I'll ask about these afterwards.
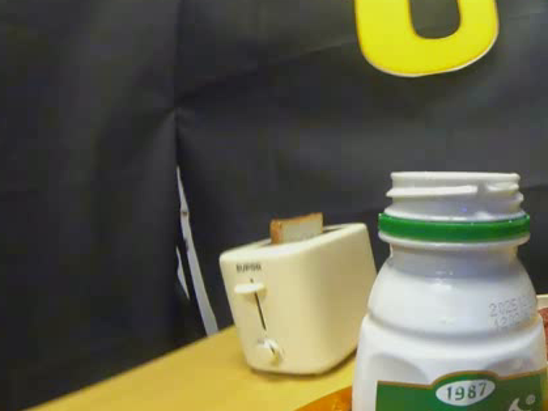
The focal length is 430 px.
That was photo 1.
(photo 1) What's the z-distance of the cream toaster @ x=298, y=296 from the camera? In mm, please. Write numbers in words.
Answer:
four hundred nineteen millimetres
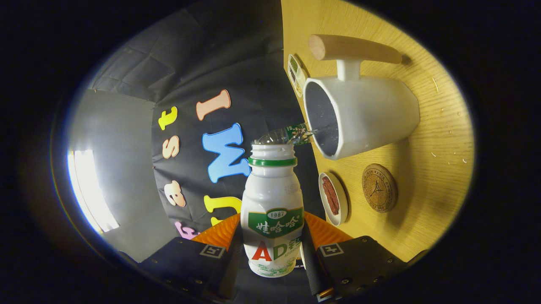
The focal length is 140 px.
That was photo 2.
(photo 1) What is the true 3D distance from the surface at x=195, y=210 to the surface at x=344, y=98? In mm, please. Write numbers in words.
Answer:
four hundred eighty-three millimetres
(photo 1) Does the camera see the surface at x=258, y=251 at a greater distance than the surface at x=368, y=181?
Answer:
no
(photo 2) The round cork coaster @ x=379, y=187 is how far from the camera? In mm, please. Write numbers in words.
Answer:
one hundred eighty-two millimetres
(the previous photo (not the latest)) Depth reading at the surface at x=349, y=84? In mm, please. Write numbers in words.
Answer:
eight hundred forty-four millimetres
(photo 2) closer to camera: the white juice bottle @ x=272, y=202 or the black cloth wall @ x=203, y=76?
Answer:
the white juice bottle
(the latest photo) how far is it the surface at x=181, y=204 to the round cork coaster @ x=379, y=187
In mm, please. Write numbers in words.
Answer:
one thousand one hundred eighty-six millimetres
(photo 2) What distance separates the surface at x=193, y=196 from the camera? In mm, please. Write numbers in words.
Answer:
eight hundred thirty-eight millimetres
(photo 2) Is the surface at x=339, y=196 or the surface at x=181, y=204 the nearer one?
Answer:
the surface at x=339, y=196
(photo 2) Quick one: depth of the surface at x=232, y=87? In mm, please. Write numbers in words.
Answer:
eight hundred twenty-nine millimetres
